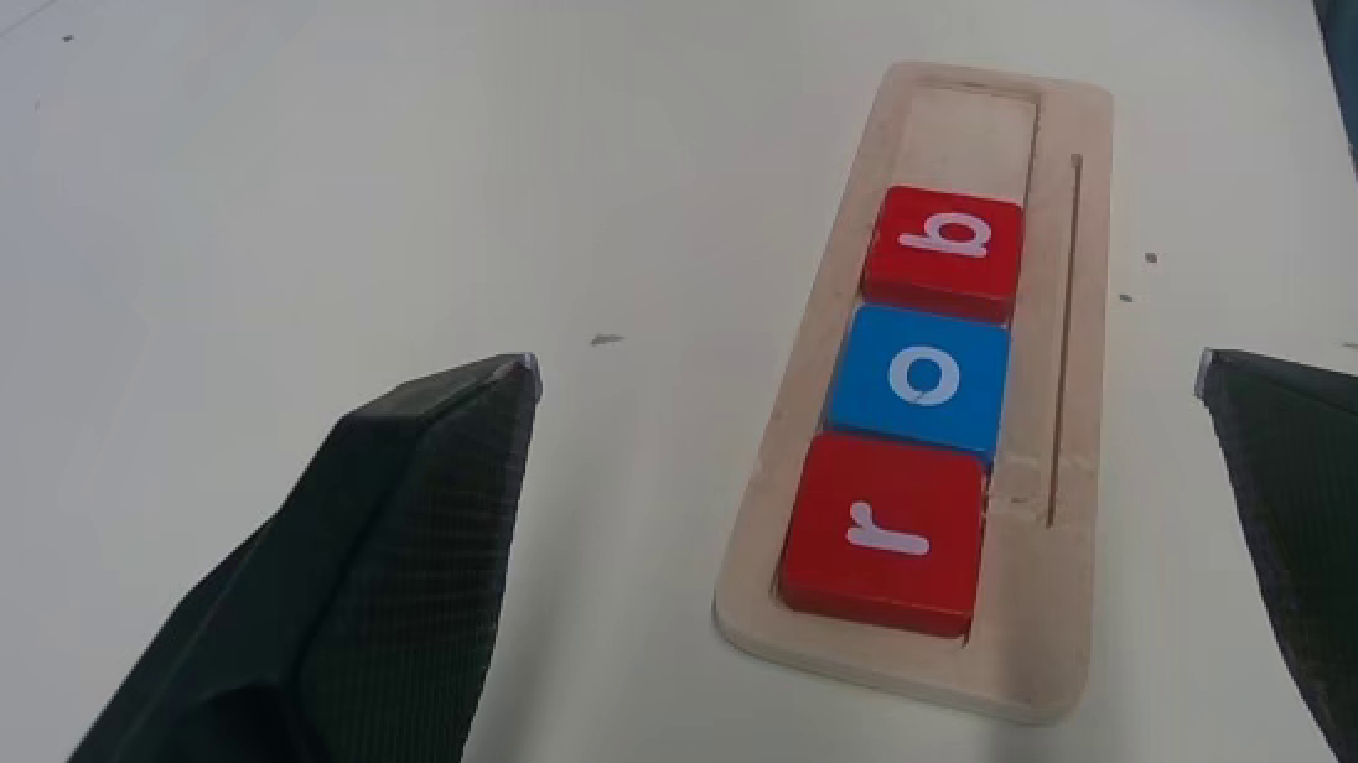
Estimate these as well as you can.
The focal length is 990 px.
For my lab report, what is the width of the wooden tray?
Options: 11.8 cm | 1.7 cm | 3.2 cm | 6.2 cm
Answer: 6.2 cm
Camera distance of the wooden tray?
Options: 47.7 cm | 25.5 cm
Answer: 25.5 cm
